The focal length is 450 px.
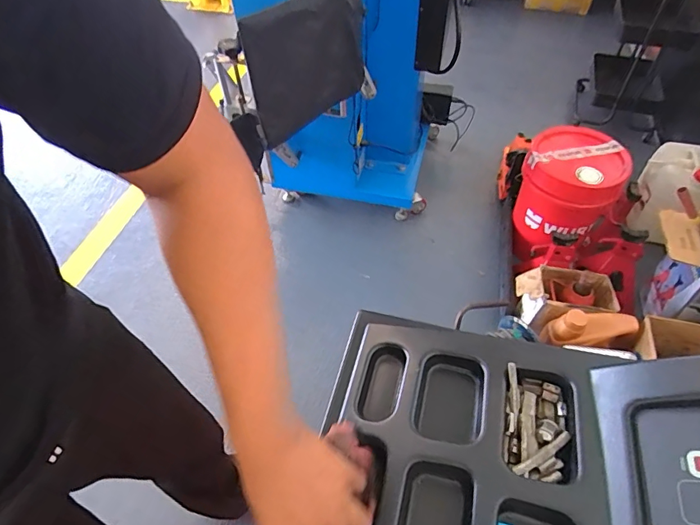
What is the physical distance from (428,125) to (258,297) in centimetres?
167.1

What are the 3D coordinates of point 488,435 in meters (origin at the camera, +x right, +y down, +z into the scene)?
(0.146, 0.181, 0.469)

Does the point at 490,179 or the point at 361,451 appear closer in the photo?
the point at 361,451

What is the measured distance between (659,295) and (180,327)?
155.7cm

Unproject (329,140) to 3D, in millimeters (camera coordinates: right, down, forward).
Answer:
(-66, -387, 1409)

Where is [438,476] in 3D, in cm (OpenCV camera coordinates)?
(9.3, 22.6, 47.1)

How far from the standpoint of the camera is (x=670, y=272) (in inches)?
51.24

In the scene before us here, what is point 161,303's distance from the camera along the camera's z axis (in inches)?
62.57

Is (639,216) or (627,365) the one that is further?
(639,216)

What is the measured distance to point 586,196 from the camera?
4.227 ft

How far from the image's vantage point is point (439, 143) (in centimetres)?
199.7

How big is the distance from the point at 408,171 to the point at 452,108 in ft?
1.23

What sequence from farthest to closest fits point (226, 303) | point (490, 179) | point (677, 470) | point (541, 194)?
point (490, 179) > point (541, 194) > point (677, 470) > point (226, 303)

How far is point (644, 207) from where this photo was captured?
1524mm

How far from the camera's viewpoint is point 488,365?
52.6cm

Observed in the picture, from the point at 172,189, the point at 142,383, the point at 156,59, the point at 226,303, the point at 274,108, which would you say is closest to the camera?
the point at 156,59

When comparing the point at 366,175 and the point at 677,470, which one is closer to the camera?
the point at 677,470

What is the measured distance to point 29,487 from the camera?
437 mm

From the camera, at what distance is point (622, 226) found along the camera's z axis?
147.3 cm

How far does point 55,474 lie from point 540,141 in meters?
1.48

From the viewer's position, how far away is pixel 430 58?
1407 mm

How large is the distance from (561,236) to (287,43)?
95.3 centimetres

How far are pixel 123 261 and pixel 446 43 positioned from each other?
4.430ft
